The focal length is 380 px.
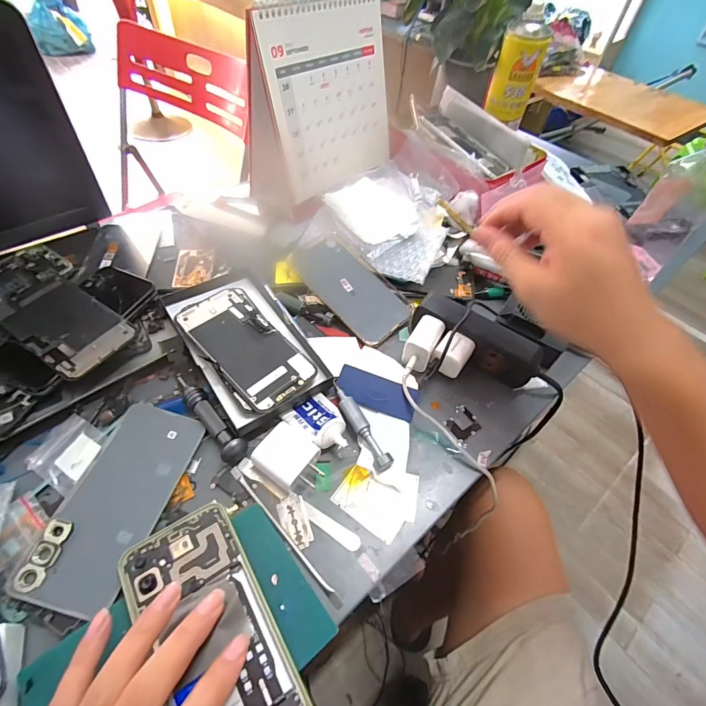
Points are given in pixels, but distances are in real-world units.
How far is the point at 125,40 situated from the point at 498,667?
135.4 centimetres

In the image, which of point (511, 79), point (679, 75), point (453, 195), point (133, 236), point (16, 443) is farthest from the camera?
point (679, 75)

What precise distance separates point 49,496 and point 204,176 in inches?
101.44

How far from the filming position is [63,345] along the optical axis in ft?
1.12

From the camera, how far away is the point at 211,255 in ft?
1.49

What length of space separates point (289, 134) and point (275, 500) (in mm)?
422

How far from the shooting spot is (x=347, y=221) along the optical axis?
0.48m

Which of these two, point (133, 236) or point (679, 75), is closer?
point (133, 236)

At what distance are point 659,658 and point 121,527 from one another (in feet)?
3.83

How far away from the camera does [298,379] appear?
35.8 cm

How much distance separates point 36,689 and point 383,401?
0.30m

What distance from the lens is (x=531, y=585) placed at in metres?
0.51

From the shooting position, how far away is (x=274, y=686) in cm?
22.8

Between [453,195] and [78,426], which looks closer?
[78,426]

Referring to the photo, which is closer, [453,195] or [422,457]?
[422,457]

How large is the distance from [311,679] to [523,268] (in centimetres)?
92.0

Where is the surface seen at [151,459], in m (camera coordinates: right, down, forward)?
(-0.170, 0.090, 0.318)

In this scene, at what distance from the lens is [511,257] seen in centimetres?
29.1

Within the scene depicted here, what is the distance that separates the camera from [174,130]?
7.426ft

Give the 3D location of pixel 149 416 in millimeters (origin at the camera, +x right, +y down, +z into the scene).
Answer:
(-183, 57, 341)

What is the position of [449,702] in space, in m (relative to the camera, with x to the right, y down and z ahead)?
(0.113, 0.409, 0.443)

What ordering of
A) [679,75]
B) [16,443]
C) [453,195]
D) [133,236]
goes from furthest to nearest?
1. [679,75]
2. [453,195]
3. [133,236]
4. [16,443]

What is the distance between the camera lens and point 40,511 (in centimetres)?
29.1
